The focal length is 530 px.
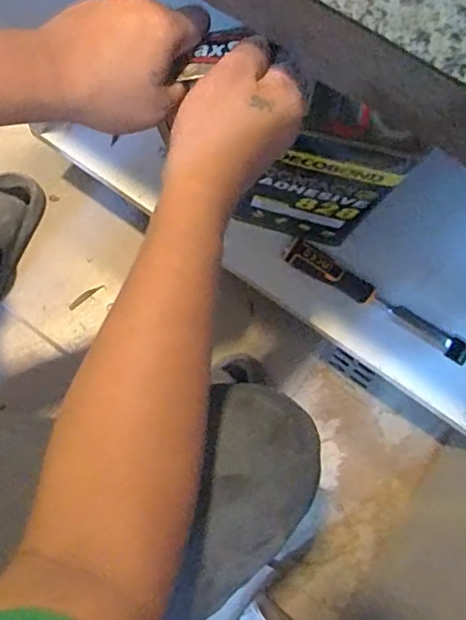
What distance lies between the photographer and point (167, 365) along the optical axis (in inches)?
11.45

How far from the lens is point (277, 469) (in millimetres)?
359

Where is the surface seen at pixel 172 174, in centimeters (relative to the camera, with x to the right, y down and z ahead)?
(-4.1, -8.4, 32.9)

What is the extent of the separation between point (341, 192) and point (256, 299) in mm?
295

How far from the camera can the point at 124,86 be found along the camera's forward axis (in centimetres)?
33.0

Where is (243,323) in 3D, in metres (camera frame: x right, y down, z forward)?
(0.006, 0.024, 0.903)

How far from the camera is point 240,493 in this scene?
347 millimetres

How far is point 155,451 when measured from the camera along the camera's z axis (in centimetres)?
28.0

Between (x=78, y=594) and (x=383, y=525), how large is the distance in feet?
2.393

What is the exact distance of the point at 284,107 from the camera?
1.093 feet

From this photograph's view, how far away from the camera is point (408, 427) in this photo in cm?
91.2

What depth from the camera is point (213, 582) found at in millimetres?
345

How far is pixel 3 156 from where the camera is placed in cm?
91.5

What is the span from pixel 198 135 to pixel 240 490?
22.5cm

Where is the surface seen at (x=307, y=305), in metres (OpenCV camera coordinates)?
(0.093, -0.005, 0.762)

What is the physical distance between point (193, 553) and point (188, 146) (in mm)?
251
